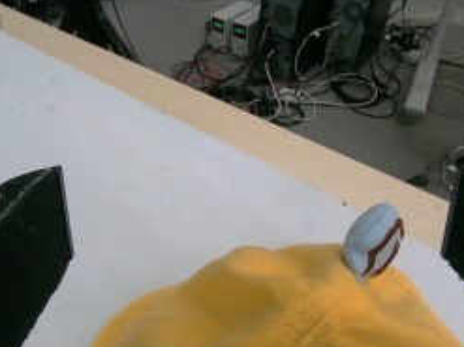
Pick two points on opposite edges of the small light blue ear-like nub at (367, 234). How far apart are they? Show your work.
Real size ~ 2.1 cm
Opposite edges: (354, 221), (391, 258)
Size in pixels = sqrt((391 - 354)**2 + (258 - 221)**2) = 52 px
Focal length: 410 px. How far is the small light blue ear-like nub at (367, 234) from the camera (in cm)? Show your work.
Depth = focal length * real size / size in pixels = 410 * 2.1 / 52 = 16.6 cm
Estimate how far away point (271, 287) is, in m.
0.142
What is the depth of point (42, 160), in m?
0.371
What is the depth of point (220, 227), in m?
0.315
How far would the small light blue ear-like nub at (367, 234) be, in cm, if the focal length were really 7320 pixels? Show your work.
Depth = focal length * real size / size in pixels = 7320 * 2.1 / 52 = 295.6 cm
